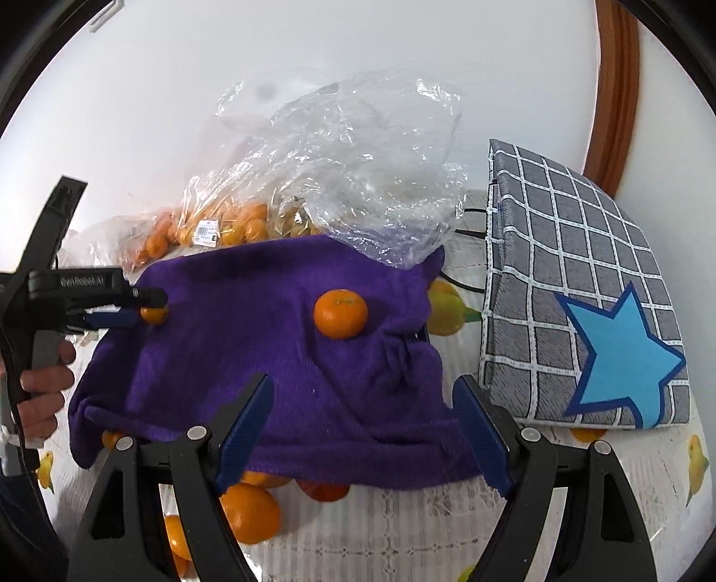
farther from viewpoint the point at (581, 401) vs the purple towel at (278, 367): The purple towel at (278, 367)
farther from viewpoint the point at (384, 199) vs the point at (342, 360): The point at (384, 199)
farther from viewpoint the point at (349, 394) vs the point at (436, 443): The point at (349, 394)
farther from viewpoint the point at (294, 227) vs the checked bag at (577, 269): The point at (294, 227)
est. distance the point at (384, 199) to the purple towel at (278, 367): 18.8 centimetres
depth at the point at (433, 75): 27.2 centimetres
real distance the point at (436, 443) to the checked bag at (577, 269): 21.8 centimetres
direct distance the point at (349, 394)–the point at (581, 401): 16.8 centimetres
